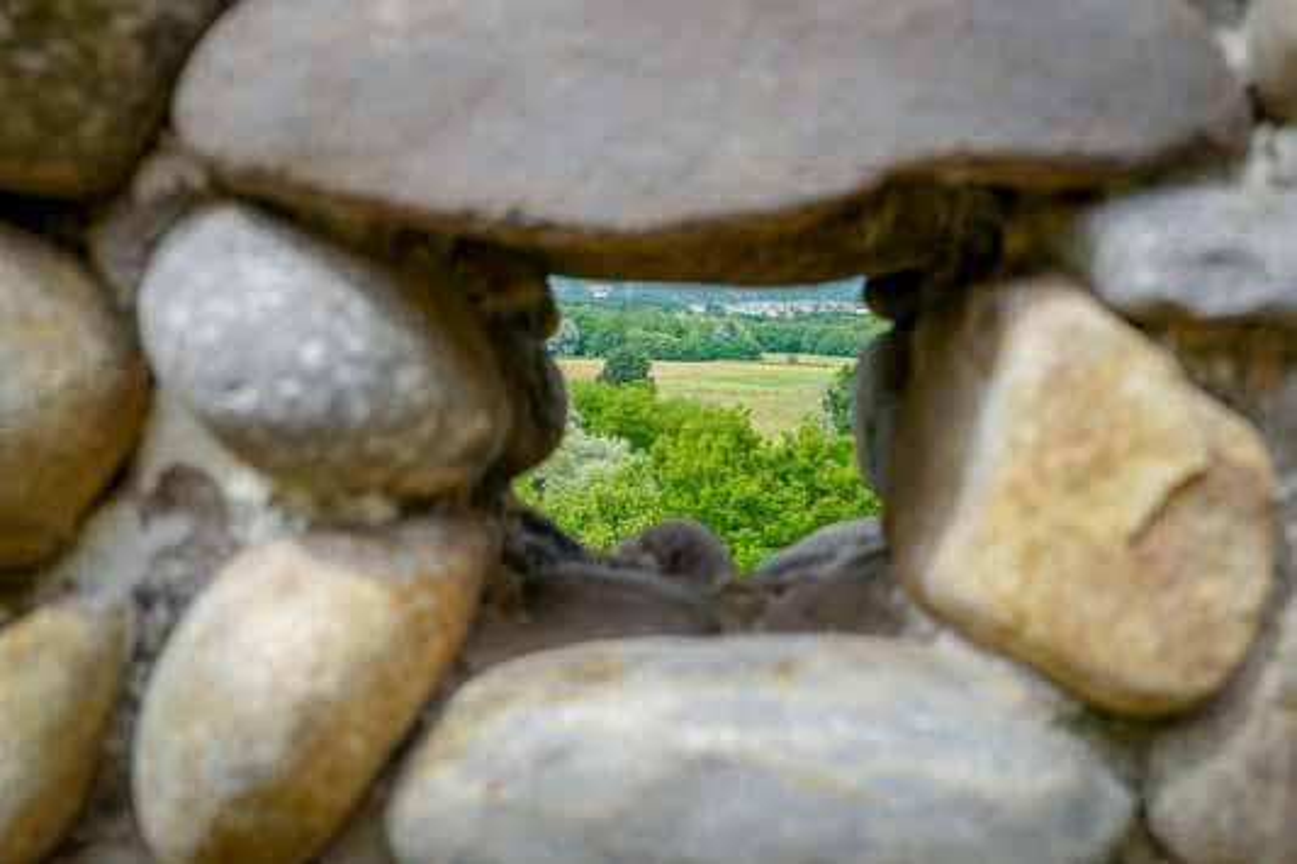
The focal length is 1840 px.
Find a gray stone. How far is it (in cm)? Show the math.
Position in the image: (319, 358)
Endpoints: (149, 271), (500, 451)
Span in the image = sqrt((500 - 149)**2 + (451 - 271)**2) = 394 px
Actual span ~ 18.0 cm
Distance from the camera = focal length * actual span / span in the image = 1840 * 18.0 / 394 = 84.1 cm
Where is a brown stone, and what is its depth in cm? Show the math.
Position in the image: (1081, 497)
Endpoints: (935, 317), (1222, 682)
Span in the image = sqrt((1222 - 935)**2 + (682 - 317)**2) = 464 px
Actual span ~ 20.9 cm
Distance from the camera = focal length * actual span / span in the image = 1840 * 20.9 / 464 = 82.9 cm
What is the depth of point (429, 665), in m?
0.865
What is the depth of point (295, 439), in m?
0.837
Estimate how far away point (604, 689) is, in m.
0.847
